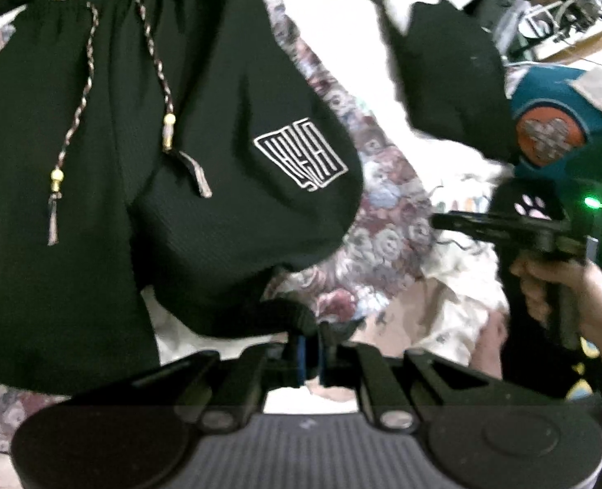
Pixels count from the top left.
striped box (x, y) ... not in the image
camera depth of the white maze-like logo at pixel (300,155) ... 290 mm
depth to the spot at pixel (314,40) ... 339 mm
